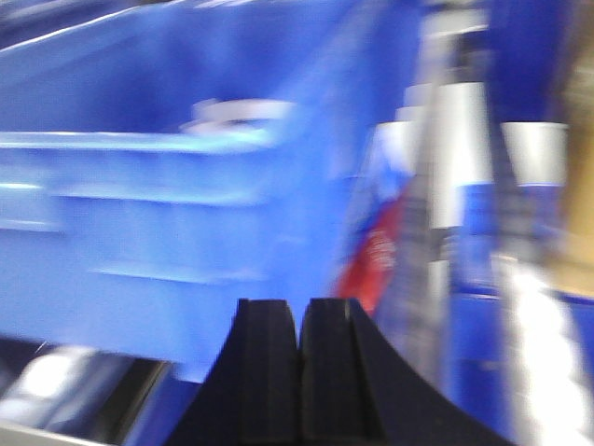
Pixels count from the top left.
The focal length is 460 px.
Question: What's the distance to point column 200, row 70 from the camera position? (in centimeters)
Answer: Estimated at 60.3 cm.

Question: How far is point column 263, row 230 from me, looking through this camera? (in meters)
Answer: 0.220 m, roughly.

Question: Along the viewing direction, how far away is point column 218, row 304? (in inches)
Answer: That's 10.0 in.

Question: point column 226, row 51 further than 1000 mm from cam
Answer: no

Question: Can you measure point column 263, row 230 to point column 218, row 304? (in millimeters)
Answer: Looks like 59 mm.

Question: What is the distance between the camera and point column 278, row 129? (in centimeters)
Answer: It's about 21.5 cm away.

